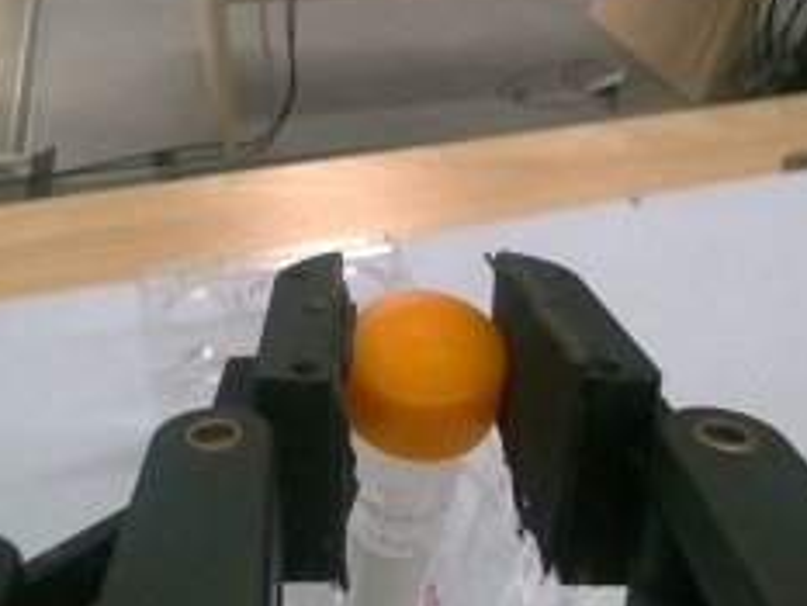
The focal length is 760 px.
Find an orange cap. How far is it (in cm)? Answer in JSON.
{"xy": [427, 372], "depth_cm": 9.8}
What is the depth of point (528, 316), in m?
0.094
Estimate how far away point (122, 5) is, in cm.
220.5
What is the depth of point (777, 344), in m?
0.307
